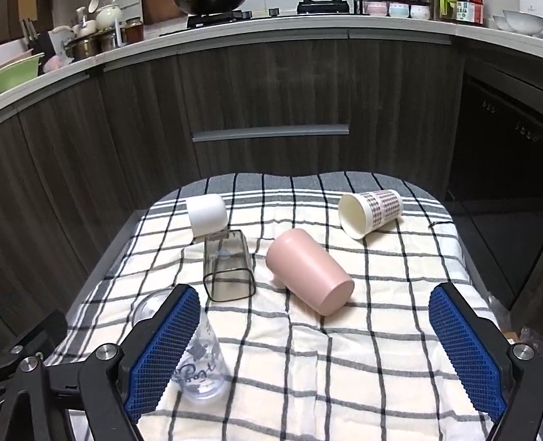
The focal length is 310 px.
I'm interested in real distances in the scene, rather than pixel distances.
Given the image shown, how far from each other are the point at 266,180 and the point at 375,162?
60.8 cm

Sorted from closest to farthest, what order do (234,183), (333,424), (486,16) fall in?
1. (333,424)
2. (234,183)
3. (486,16)

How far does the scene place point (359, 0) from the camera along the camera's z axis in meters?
1.039

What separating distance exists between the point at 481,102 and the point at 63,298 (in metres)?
1.530

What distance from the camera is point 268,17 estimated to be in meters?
0.871

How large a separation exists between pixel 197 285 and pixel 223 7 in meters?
1.155

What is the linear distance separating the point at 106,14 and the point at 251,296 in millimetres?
1647

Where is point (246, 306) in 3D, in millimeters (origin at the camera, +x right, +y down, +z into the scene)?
(-35, 116, 410)

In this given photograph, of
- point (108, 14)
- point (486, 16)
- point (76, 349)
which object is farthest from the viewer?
point (108, 14)

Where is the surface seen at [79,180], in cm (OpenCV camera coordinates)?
(-73.5, -13.6, 101.1)

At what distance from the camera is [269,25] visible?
0.859m

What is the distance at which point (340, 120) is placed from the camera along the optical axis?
3.423 feet

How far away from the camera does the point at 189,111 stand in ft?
3.598

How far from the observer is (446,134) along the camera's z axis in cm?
99.9

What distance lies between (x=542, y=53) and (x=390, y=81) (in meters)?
0.585

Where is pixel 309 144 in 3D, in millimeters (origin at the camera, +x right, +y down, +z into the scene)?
(135, -278, 1113)

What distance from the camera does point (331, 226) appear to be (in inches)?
20.71

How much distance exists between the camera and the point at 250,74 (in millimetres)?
988

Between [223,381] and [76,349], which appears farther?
[76,349]

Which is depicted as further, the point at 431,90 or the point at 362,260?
the point at 431,90

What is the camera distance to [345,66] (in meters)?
0.926

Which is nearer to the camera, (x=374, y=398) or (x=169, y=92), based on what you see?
(x=374, y=398)

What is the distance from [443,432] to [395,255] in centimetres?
27.9
